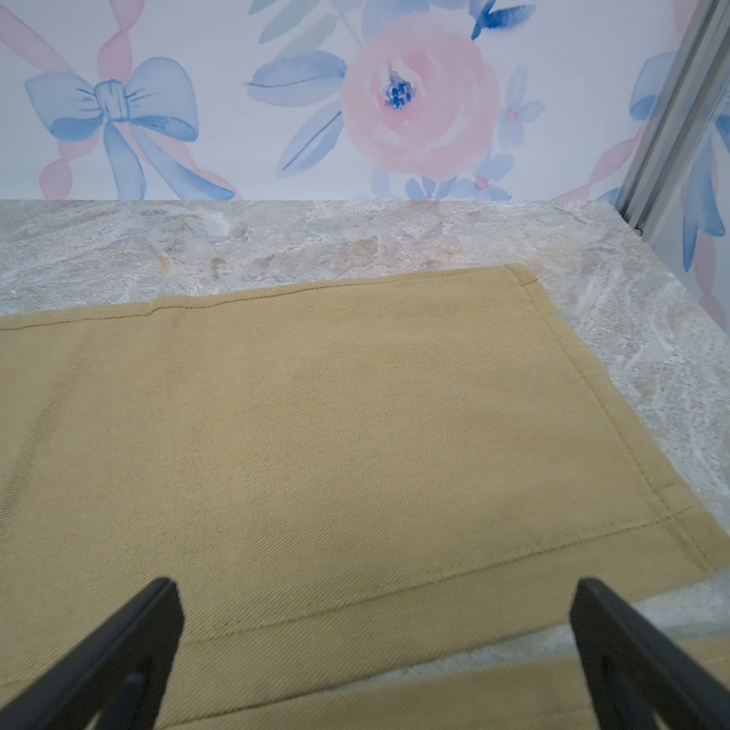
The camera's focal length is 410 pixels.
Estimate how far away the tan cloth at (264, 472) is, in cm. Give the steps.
Real size ≈ 22.3 cm
Edges: (247, 292), (287, 696)
Size in the image = √((287 - 247)² + (696 - 292)²) = 406 px
Depth = focal length × real size / size in the image = 410 × 22.3 / 406 = 22.5 cm
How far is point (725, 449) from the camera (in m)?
0.216
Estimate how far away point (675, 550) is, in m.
0.179
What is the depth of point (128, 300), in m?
0.290
